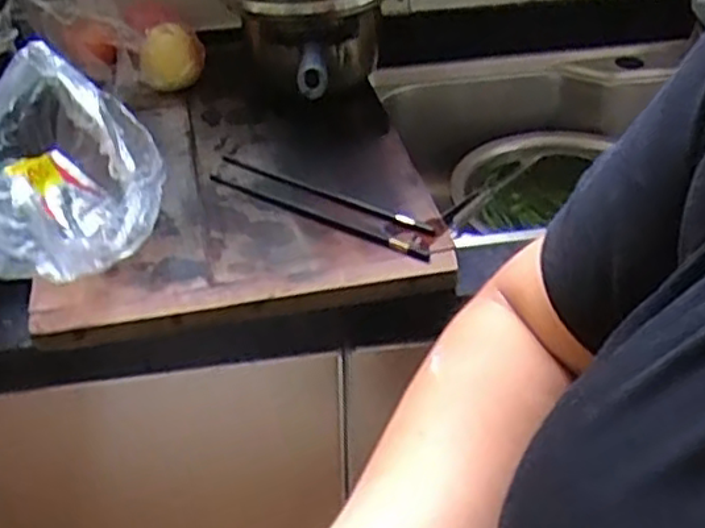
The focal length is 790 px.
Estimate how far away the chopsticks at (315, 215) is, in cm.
80.5
